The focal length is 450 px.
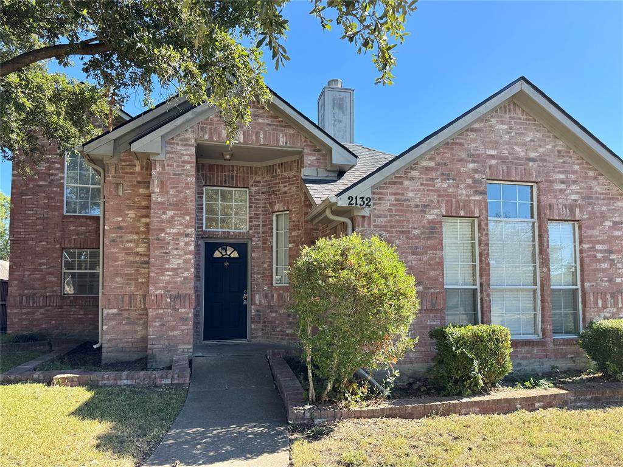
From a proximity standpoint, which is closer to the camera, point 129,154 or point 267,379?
point 267,379

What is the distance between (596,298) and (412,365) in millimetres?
3994

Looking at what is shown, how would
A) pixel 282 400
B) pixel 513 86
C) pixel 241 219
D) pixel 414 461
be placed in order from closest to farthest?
pixel 414 461 < pixel 282 400 < pixel 513 86 < pixel 241 219

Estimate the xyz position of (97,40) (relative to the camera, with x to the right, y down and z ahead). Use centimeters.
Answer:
(-323, -292, 684)

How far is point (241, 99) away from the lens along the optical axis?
7.40 m

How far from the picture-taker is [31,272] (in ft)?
41.3

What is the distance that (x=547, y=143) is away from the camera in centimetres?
902

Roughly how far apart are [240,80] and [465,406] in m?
5.86

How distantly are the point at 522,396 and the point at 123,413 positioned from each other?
565cm

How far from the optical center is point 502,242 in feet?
28.5

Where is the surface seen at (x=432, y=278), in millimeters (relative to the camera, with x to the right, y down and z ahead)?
(2167, 802, 8125)

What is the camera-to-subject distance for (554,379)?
313 inches

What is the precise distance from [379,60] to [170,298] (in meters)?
5.69

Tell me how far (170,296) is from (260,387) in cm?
257

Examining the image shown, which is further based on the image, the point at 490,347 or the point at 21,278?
the point at 21,278

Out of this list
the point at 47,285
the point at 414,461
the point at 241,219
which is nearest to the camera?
the point at 414,461

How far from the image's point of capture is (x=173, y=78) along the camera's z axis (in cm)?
680

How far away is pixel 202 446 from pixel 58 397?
273 cm

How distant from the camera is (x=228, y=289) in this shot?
10.4 m

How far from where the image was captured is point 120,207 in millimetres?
9172

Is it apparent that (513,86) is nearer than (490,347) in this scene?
No

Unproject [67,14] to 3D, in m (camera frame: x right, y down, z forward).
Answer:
(-3.60, -3.23, 6.67)

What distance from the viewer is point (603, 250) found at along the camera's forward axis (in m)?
8.97
